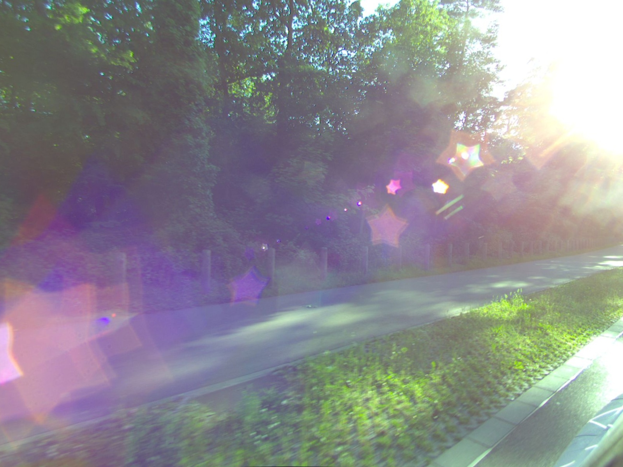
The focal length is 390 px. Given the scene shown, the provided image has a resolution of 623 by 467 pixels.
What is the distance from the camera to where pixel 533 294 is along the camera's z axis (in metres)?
8.85

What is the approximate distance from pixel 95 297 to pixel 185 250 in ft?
7.65

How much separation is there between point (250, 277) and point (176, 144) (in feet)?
11.8

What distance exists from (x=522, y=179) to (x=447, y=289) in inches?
844

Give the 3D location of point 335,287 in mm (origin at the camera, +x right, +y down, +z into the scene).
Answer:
(533, 1191, 8870)

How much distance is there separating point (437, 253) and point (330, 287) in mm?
7522

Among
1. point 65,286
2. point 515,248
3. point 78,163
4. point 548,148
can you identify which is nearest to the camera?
point 65,286

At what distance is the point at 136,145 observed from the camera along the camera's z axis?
15.2 metres

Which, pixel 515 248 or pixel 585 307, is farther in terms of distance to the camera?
pixel 515 248

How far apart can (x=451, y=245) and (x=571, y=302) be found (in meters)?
5.84

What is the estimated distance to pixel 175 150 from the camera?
9.31 meters

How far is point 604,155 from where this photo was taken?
30362mm

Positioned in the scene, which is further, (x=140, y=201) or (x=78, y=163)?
(x=78, y=163)

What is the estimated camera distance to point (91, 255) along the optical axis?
785cm

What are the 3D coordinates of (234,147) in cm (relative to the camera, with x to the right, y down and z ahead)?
(-433, -462, 2137)

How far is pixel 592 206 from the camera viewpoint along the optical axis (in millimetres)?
31954

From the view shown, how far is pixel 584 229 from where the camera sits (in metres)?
34.1

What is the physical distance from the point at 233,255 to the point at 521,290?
7.02 m

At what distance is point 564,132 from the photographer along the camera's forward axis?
32140 mm

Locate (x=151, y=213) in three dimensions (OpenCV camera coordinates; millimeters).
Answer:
(-6114, -750, 14380)

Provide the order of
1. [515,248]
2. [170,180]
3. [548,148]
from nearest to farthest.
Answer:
[170,180] < [515,248] < [548,148]

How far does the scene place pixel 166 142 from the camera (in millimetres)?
9176

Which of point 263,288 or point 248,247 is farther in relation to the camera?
point 248,247
